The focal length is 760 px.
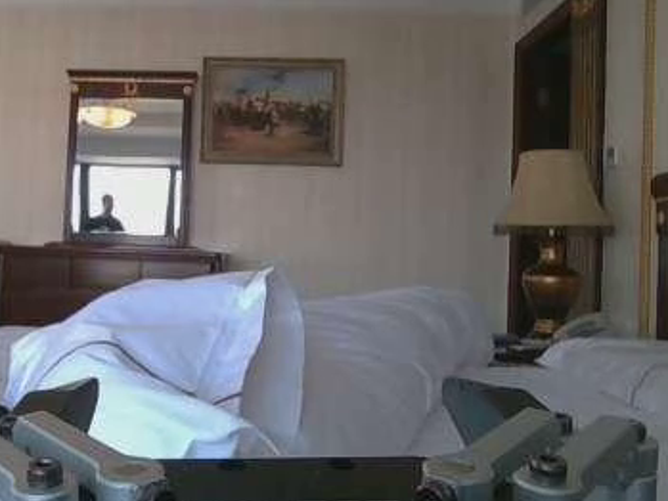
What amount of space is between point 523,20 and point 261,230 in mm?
1806

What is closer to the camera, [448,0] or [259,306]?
[259,306]

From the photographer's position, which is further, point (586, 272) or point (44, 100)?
point (44, 100)

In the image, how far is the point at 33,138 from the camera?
406.7 centimetres

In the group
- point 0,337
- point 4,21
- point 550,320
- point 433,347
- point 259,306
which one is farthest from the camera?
point 4,21

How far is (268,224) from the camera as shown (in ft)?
13.678

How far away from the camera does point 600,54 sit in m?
3.120

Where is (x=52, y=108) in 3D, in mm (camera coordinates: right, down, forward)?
(-1591, -809, 4076)

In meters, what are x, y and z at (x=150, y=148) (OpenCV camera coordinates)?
(-1.022, -0.570, 4.080)

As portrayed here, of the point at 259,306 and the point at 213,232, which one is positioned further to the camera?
the point at 213,232

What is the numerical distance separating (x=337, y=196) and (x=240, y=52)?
971 millimetres

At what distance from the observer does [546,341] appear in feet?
9.126

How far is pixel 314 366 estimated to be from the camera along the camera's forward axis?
1.072m

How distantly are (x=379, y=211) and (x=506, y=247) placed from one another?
70.8 centimetres

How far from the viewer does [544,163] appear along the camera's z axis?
2.929m

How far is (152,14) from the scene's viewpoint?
4119 mm

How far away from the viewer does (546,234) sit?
3008 mm

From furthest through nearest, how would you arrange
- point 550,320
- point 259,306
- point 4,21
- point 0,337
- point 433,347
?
point 4,21, point 550,320, point 0,337, point 433,347, point 259,306

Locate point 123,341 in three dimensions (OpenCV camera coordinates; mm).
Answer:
(-205, 88, 717)

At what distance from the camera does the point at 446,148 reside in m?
4.244

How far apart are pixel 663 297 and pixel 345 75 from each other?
2261 millimetres

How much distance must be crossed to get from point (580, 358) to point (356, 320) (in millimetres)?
1004

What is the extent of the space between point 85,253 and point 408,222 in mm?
1744
